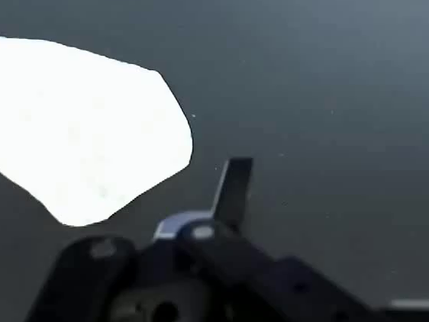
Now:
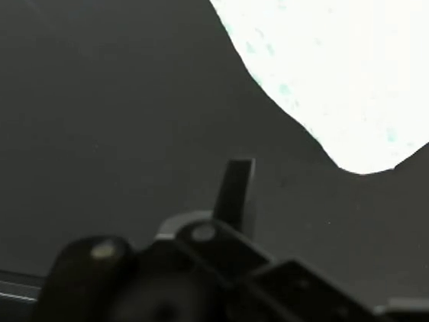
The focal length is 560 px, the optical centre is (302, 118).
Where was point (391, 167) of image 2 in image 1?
[106, 218]
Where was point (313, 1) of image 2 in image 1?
[26, 86]
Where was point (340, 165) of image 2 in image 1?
[61, 221]
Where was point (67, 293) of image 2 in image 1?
on the gripper
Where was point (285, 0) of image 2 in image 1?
[1, 85]
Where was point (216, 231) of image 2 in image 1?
on the gripper
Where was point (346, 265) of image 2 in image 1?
hidden
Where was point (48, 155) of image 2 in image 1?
out of view
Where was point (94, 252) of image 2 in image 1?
on the gripper
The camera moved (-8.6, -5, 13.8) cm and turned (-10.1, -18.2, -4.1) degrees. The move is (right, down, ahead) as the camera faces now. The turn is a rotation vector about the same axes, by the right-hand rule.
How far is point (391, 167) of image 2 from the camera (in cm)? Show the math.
Match in image 1: (106, 218)
Lens distortion: small
Without the rotation = (106, 218) rotated by (10.1, 18.2, 4.1) degrees = (290, 108)
Parallax in x = 290 - 391 = -101 px
Pixels from centre = 290 - 302 = -12 px
Depth = (focal length * move right - pixels from centre * move ahead) / parallax = (560 * (-8.6) - (-12) * 13.8) / (-101) = (-4816 - (-165.6)) / (-101) = -4650.4 / (-101) = 46.0 cm
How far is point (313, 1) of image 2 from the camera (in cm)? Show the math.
Match in image 1: (26, 86)
Lens distortion: small
Without the rotation = (26, 86) rotated by (10.1, 18.2, 4.1) degrees = (225, -20)
Parallax in x = 225 - 313 = -88 px
Pixels from centre = 225 - 302 = -77 px
Depth = (focal length * move right - pixels from centre * move ahead) / parallax = (560 * (-8.6) - (-77) * 13.8) / (-88) = (-4816 - (-1062.6)) / (-88) = -3753.4 / (-88) = 42.7 cm
